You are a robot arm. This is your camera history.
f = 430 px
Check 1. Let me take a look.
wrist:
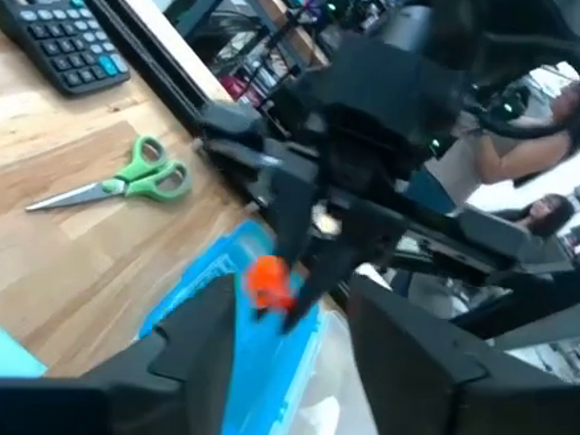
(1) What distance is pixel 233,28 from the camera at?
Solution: 228.0 cm
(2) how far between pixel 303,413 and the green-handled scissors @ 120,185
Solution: 28.7 cm
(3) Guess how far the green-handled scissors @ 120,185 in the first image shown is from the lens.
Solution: 40.3 cm
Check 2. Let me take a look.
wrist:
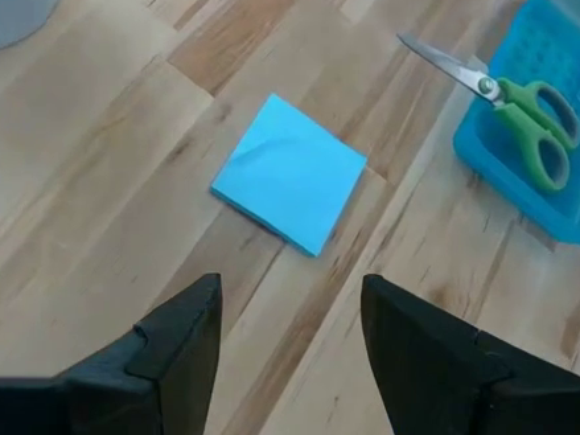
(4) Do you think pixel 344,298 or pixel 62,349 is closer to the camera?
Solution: pixel 62,349
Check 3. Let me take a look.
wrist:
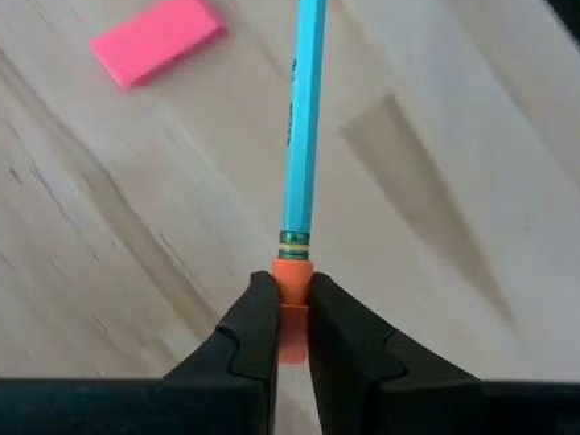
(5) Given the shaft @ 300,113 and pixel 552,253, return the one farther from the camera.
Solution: pixel 552,253
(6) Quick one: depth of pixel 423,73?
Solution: 20.5 cm
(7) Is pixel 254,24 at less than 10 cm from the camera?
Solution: no
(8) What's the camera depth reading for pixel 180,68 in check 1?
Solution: 59.8 cm
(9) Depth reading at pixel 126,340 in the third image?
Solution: 15.0 cm
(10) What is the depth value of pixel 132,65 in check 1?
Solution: 53.9 cm
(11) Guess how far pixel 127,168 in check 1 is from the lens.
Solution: 42.1 cm
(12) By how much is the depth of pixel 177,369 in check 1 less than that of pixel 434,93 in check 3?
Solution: 14.5 cm
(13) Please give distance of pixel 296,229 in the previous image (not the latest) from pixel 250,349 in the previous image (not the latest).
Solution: 7.5 cm
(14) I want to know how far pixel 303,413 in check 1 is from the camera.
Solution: 42.4 cm
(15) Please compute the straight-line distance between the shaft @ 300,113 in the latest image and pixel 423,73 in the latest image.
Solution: 12.5 cm
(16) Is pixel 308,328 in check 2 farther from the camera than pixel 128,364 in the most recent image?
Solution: yes
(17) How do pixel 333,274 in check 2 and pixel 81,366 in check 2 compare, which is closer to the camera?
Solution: pixel 81,366 in check 2
